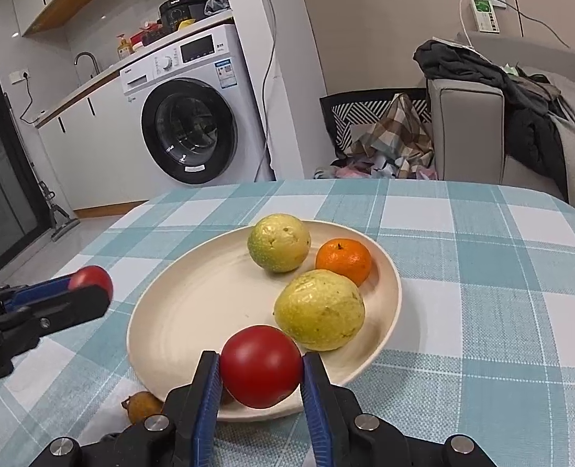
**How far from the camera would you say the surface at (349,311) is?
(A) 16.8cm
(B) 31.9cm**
A

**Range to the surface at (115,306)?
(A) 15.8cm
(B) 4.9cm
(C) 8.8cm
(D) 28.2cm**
D

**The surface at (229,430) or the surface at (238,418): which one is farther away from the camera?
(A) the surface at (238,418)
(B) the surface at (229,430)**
B

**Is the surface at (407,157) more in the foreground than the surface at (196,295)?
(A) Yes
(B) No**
B

